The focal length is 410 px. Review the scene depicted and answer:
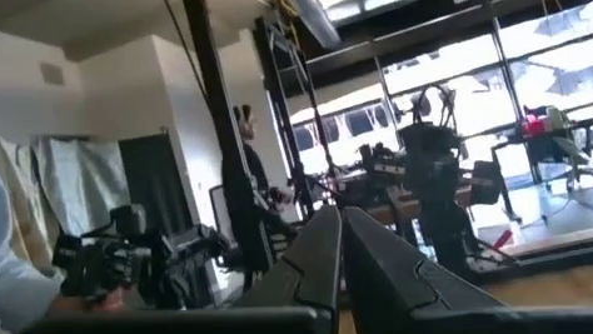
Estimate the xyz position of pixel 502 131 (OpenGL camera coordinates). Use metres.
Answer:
(2.320, 0.395, -4.470)

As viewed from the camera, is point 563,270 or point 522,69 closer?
point 563,270

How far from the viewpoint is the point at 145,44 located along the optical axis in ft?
13.92

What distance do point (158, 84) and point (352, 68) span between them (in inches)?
86.31

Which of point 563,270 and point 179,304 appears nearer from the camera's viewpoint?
point 563,270

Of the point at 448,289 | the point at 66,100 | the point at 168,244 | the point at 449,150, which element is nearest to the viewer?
the point at 448,289

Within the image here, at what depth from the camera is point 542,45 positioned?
431.4cm

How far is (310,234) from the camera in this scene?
8.5cm

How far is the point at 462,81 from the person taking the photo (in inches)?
180.24

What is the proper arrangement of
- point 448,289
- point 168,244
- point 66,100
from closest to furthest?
point 448,289
point 168,244
point 66,100

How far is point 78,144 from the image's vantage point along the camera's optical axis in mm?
3759

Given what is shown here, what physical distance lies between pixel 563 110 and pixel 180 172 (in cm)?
410.4

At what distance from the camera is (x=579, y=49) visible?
13.773 ft

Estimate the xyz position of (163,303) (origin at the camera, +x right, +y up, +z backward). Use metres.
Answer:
(-0.292, -0.299, -0.910)

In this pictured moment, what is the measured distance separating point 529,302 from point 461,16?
4.61m

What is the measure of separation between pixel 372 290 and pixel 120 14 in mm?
4425

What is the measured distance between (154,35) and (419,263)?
15.281ft

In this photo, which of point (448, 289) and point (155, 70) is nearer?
point (448, 289)

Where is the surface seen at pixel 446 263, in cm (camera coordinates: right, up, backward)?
(27.9, -18.0, -75.2)

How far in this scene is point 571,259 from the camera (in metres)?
0.69

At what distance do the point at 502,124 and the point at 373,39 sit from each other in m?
1.77

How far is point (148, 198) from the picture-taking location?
13.240 ft

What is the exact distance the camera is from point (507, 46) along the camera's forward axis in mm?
4418
